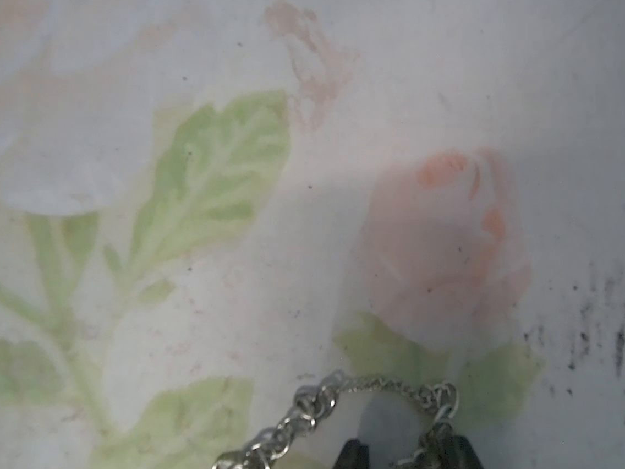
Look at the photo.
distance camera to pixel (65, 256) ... 11.4 centimetres
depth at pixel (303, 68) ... 10.0 centimetres
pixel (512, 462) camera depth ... 8.5 centimetres
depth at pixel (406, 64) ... 9.4 centimetres
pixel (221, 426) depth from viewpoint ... 10.3 centimetres
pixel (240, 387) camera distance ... 10.2 centimetres
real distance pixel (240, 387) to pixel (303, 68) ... 7.9 centimetres
